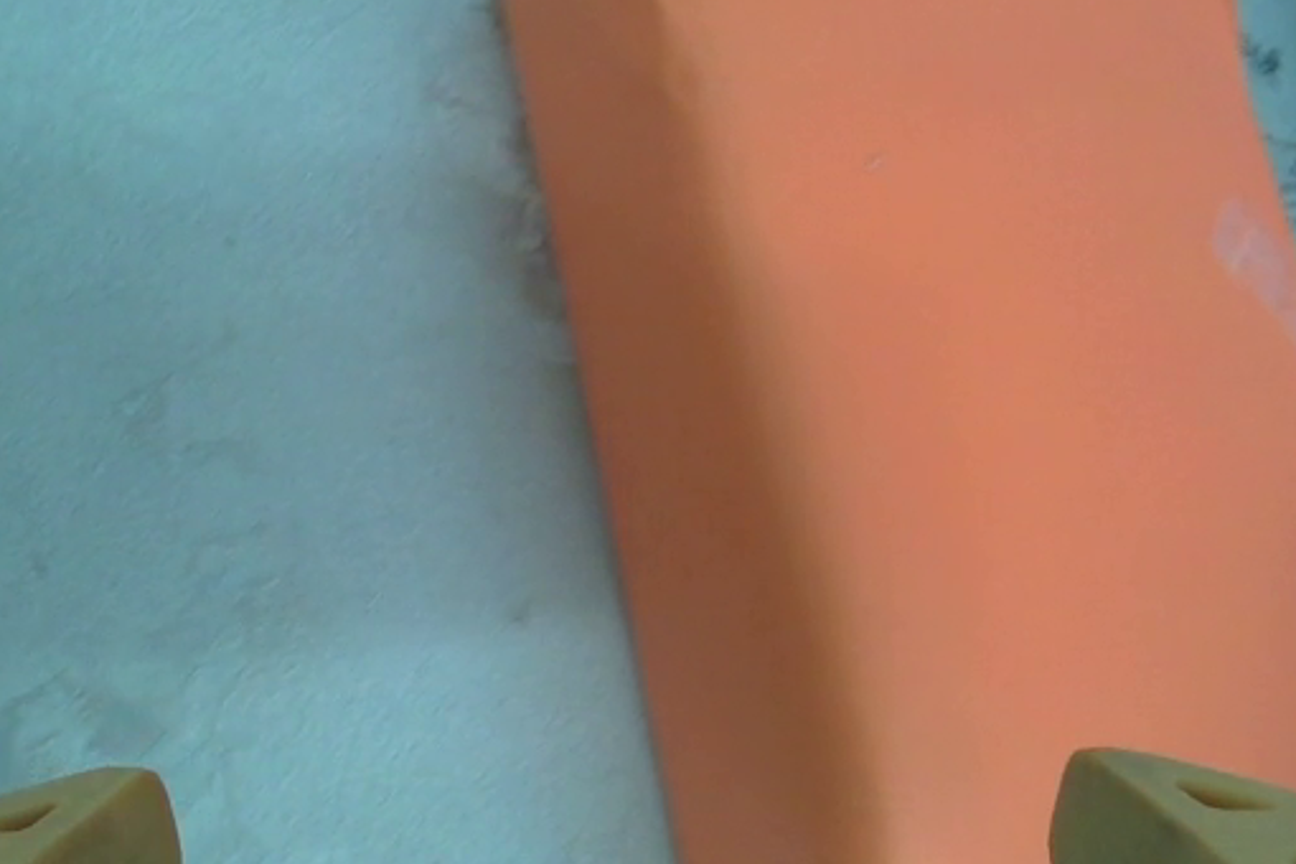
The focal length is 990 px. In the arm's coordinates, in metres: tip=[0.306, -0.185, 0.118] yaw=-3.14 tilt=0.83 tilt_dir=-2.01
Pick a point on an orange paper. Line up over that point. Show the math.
Orange paper: pixel (989, 471)
Spot straight below the gripper: (367, 761)
Gap right in the picture ≈ 0.085 m
Gap up in the picture ≈ 0.048 m
Picture right, in the arm's axes = (cos(yaw), sin(yaw)) = (cos(-3.14), sin(-3.14)) = (-1.000, -0.002)
Picture up, in the arm's axes = (-sin(yaw), cos(yaw)) = (0.002, -1.000)
Move = gap right × picture right + gap up × picture up = 0.085 × (-1.000, -0.002) + 0.048 × (0.002, -1.000) = (-0.085, -0.048) m
Target = tip + move = (0.306, -0.185) + (-0.085, -0.048) = (0.221, -0.233) m
Distance to move = √((-0.085)² + (-0.048)²) = 0.098 m
Lined up to begin with (within 0.02 m)? 0.098 ≥ 0.02, so no
